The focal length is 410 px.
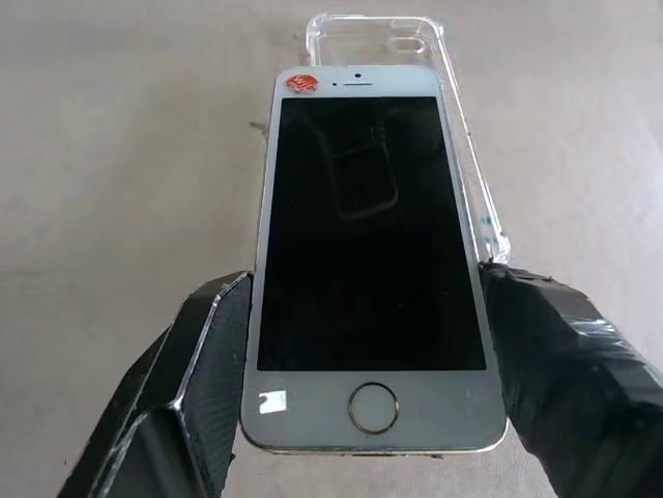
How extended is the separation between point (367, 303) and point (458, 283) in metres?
0.023

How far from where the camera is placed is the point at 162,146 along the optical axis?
15.7cm

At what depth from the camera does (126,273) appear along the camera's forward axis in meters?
0.136

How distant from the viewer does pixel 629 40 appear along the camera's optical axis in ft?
0.635

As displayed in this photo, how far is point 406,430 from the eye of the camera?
85 mm

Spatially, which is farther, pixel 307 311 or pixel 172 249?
pixel 172 249

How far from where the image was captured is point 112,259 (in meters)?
0.138

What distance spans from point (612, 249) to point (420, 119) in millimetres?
89

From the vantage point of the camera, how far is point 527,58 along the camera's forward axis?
0.623 feet

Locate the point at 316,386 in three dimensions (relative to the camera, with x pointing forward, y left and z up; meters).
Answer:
(0.089, 0.002, -0.030)

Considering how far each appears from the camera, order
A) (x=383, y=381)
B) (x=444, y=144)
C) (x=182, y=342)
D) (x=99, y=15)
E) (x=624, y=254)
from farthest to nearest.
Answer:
(x=99, y=15), (x=624, y=254), (x=444, y=144), (x=383, y=381), (x=182, y=342)

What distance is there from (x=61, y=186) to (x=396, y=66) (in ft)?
0.417

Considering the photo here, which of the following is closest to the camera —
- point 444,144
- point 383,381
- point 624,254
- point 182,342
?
point 182,342

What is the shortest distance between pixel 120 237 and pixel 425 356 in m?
0.109

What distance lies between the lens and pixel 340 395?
88 millimetres

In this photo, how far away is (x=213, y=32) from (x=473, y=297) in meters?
0.163

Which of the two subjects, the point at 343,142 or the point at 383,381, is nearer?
the point at 383,381

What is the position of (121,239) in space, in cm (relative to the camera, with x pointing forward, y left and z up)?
(14.1, 7.1, 0.3)

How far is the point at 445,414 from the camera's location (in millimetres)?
85

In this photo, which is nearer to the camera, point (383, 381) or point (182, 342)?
point (182, 342)

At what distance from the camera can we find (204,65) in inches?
6.89

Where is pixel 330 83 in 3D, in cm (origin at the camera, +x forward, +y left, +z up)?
(13.6, -0.1, 5.5)

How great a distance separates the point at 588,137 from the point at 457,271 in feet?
0.385
